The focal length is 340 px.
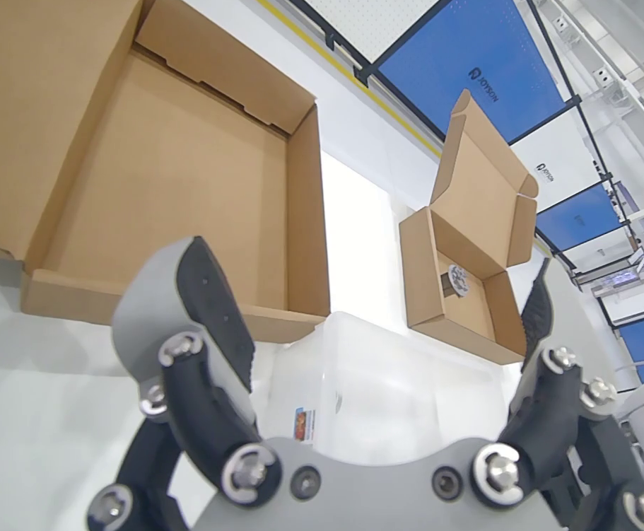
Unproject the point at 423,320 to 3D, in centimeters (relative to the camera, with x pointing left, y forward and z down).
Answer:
(-15.1, 49.5, 8.3)

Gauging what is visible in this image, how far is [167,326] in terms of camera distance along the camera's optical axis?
89 mm

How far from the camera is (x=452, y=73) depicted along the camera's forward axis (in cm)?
217.7

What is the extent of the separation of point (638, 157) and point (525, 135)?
278.1 centimetres

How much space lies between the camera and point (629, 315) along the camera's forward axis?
385.3 cm

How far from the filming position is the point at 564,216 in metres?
3.312

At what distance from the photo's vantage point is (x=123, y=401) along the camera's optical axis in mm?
264

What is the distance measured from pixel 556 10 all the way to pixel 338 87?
4365 millimetres

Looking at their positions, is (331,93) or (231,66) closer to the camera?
(231,66)

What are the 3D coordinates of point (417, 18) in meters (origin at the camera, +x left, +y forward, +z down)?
(-0.551, 1.842, -1.473)

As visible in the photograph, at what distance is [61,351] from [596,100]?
231.80 inches

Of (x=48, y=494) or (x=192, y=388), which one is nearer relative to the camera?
(x=192, y=388)

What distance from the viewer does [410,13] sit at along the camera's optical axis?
182.8cm

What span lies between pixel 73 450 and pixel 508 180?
85.5 cm

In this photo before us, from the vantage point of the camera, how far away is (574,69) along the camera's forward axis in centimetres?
394.2

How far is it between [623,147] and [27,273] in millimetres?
5811

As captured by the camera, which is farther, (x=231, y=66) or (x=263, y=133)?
(x=263, y=133)

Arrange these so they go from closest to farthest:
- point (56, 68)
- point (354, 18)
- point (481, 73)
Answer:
point (56, 68)
point (354, 18)
point (481, 73)

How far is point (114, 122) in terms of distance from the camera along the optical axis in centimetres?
33.9

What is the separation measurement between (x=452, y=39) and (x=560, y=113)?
3.720ft

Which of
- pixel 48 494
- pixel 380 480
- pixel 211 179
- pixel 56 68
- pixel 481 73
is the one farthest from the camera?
pixel 481 73

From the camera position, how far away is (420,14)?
5.985ft

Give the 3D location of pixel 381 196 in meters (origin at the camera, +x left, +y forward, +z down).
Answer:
(-0.110, 0.615, -0.127)
